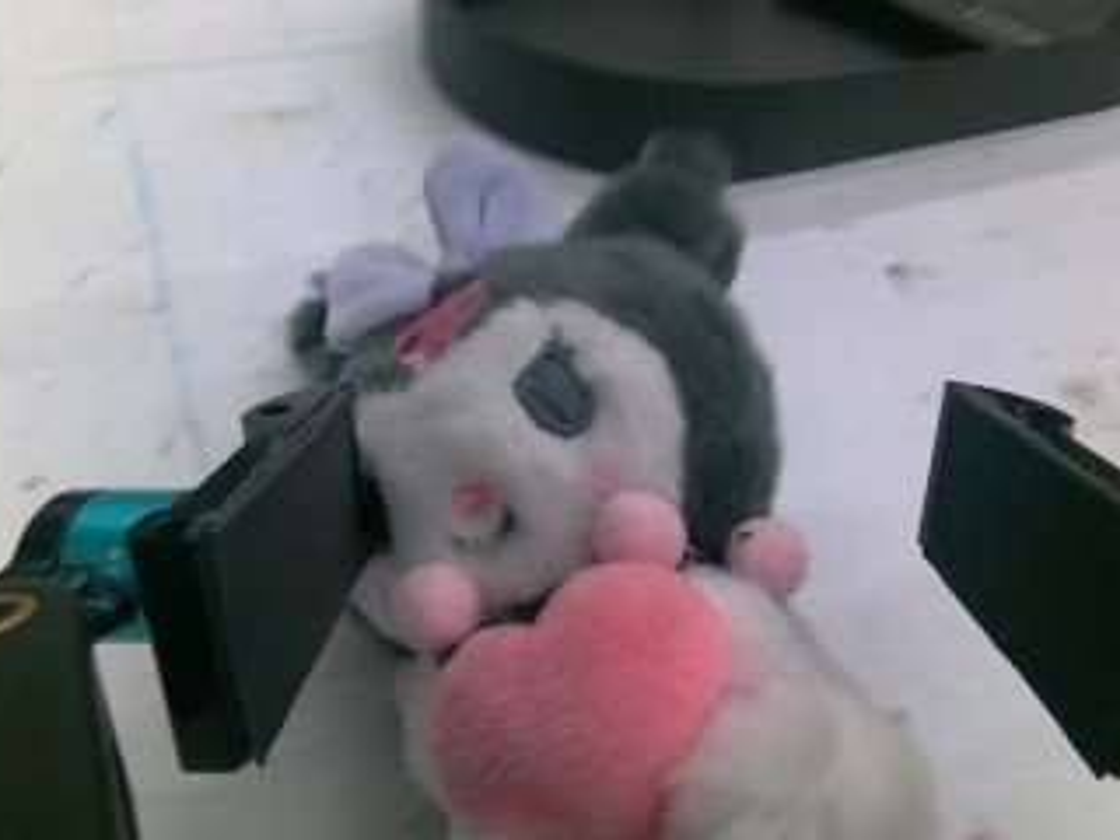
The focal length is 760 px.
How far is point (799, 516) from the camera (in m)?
0.148
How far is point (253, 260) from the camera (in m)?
0.180
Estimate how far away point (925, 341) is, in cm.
18.2
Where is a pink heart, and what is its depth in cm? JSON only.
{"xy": [575, 705], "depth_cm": 6.2}
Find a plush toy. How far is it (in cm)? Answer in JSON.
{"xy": [631, 705], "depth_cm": 6.1}
